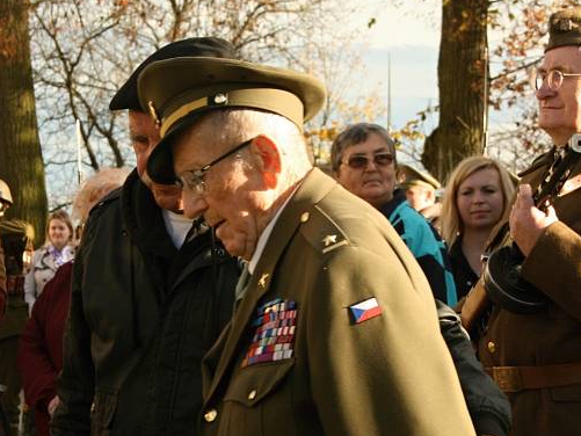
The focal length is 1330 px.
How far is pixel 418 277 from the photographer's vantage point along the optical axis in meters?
2.48

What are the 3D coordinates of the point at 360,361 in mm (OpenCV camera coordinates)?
(120, 247, 2278)

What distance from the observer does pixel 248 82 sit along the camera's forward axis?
8.85 feet

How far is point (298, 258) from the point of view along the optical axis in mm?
2480

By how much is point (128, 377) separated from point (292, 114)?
3.04 ft

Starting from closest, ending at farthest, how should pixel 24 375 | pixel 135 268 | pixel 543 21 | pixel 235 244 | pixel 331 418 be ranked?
pixel 331 418 < pixel 235 244 < pixel 135 268 < pixel 24 375 < pixel 543 21

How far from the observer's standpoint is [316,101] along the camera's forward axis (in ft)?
9.30

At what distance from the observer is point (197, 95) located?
2.74 meters

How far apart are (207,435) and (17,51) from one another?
49.9 ft

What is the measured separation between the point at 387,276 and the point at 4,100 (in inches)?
606

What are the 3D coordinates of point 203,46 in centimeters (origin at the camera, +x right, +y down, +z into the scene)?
(-21, -42, 326)

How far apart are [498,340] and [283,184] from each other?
5.47ft

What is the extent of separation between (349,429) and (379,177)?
4.32 metres

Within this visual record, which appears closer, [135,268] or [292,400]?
[292,400]

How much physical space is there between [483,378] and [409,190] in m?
6.76

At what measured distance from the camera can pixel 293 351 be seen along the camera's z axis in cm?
240

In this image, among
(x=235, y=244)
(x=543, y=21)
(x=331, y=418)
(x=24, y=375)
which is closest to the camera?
(x=331, y=418)

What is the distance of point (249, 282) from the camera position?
264 cm

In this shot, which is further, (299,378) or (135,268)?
(135,268)

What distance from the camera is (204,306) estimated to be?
3.29 metres

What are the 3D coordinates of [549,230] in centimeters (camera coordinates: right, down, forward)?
(74, 3, 380)

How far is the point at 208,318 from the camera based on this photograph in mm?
3266

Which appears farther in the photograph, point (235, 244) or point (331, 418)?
point (235, 244)
